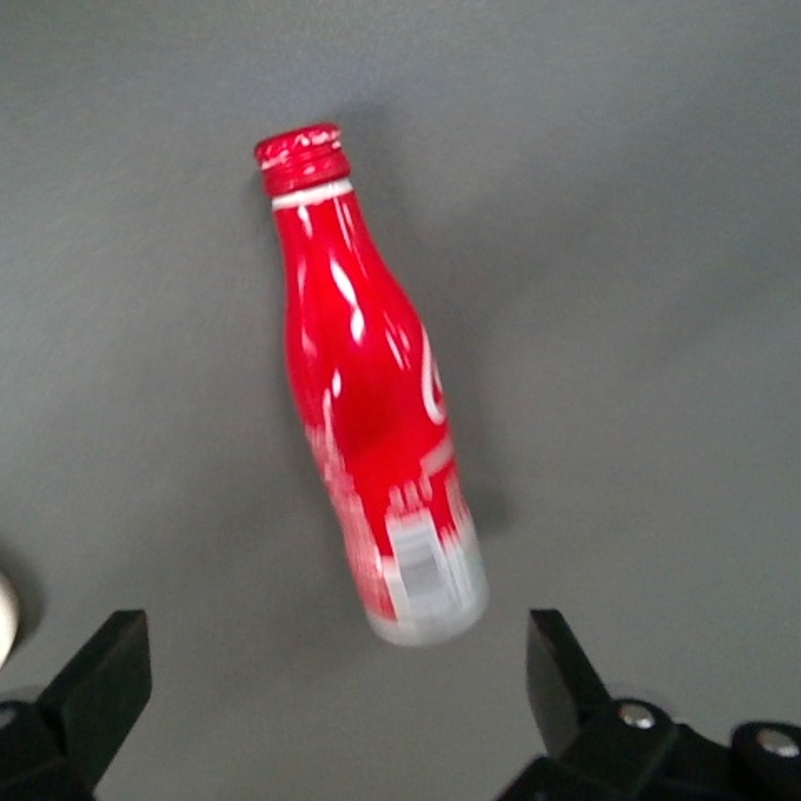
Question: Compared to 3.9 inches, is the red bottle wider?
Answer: No

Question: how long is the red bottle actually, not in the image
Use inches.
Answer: About 7.2 inches

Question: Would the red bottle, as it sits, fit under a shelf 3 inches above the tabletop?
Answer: Yes

